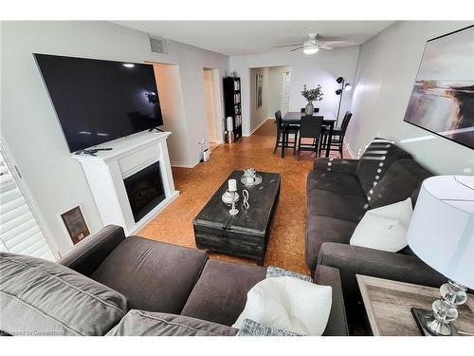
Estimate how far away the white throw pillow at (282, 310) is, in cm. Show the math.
Edges: (245, 301), (331, 309)
Real size ≈ 31.7 cm
Size in the image = √((331 - 245)² + (309 - 301)²) = 86 px
Focal length ≈ 200 px
Depth = focal length × real size / size in the image = 200 × 31.7 / 86 = 73.7 cm
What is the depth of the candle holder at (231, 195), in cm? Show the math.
Edges: (230, 178), (230, 215)
Real size ≈ 34.9 cm
Size in the image = 215 - 178 = 37 px
Depth = focal length × real size / size in the image = 200 × 34.9 / 37 = 188.6 cm
